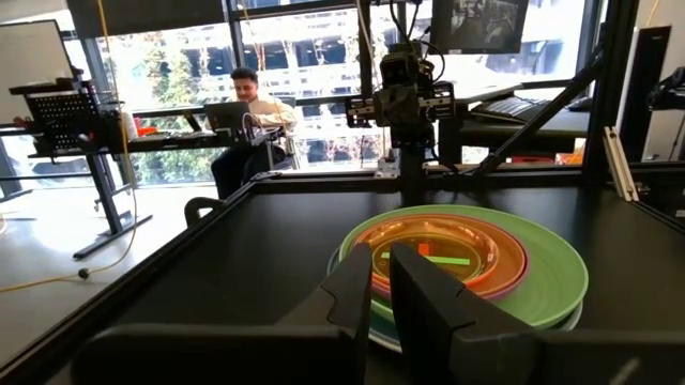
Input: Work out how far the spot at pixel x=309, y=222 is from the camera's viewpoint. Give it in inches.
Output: 23.5 inches or so.
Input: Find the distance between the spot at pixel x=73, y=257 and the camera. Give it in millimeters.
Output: 2432 millimeters, roughly.
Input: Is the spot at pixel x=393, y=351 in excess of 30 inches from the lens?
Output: no
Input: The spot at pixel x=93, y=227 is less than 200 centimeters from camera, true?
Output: no
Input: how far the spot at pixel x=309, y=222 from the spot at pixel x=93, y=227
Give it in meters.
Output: It comes to 3.132 meters.
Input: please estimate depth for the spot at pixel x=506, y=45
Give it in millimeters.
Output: Approximately 1223 millimeters.
